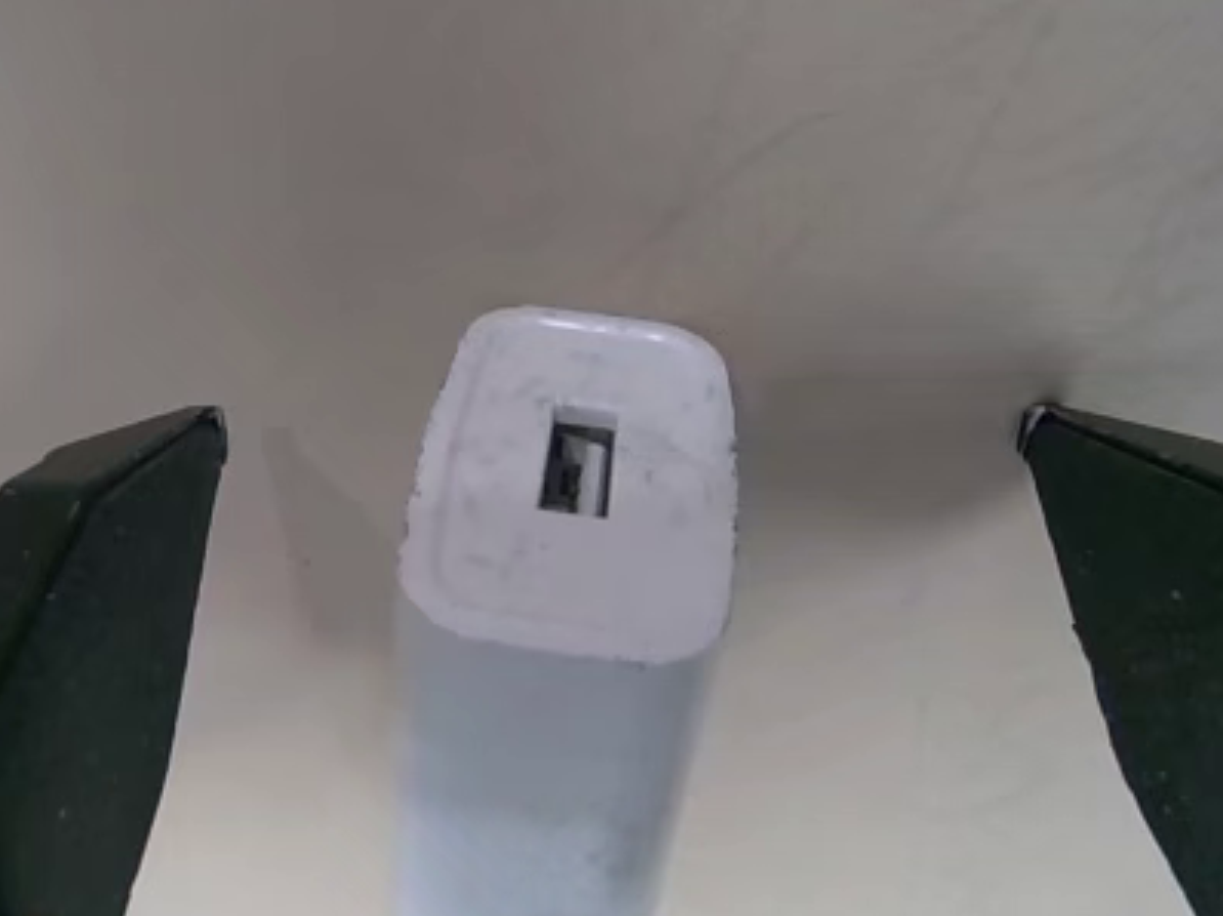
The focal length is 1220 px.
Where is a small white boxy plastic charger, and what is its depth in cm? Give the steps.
Pixel: (563, 567)
Edge pixels: (403, 636), (703, 686)
Size in the image = √((703 - 403)² + (686 - 636)²) = 304 px
True size ≈ 2.0 cm
Distance = focal length × true size / size in the image = 1220 × 2.0 / 304 = 8.0 cm
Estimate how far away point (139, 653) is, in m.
0.087
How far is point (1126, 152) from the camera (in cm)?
8.8
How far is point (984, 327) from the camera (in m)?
0.098
